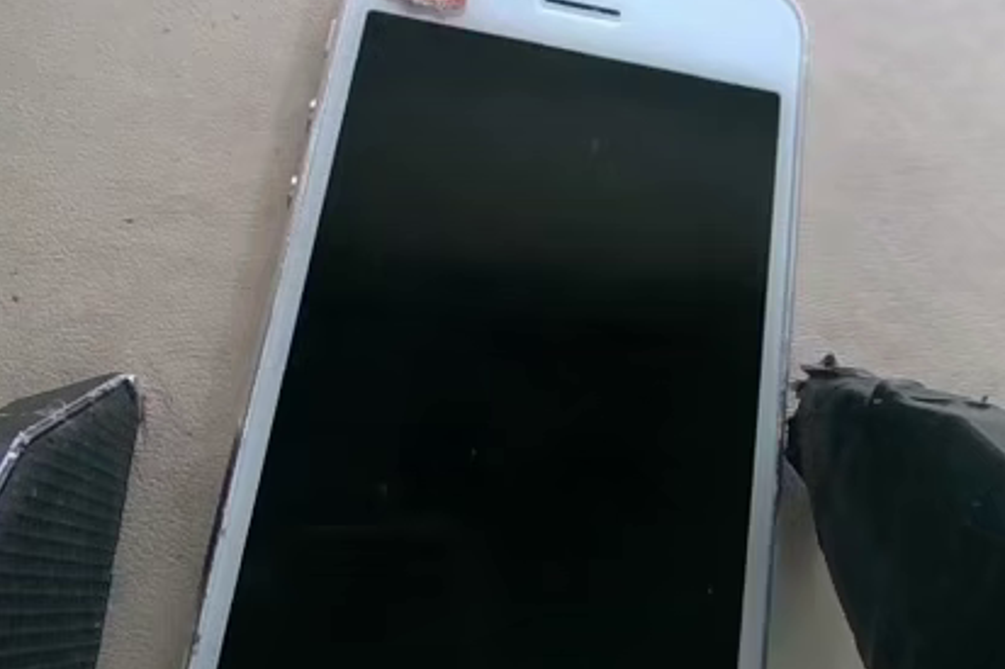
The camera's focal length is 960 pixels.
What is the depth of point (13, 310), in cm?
10.7
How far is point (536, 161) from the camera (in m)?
0.11
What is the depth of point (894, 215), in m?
0.12
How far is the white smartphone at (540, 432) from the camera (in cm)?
10.3
